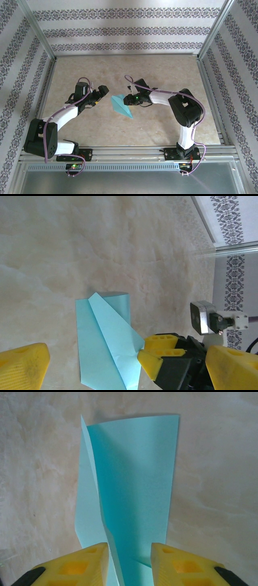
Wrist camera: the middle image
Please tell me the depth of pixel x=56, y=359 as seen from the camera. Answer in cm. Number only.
16.8
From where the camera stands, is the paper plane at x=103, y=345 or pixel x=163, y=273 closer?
paper plane at x=103, y=345
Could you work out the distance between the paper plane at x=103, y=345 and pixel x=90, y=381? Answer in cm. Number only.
4.6
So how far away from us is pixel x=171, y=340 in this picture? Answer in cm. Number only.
24.6
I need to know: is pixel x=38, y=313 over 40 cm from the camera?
No.
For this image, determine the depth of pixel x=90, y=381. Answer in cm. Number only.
20.1
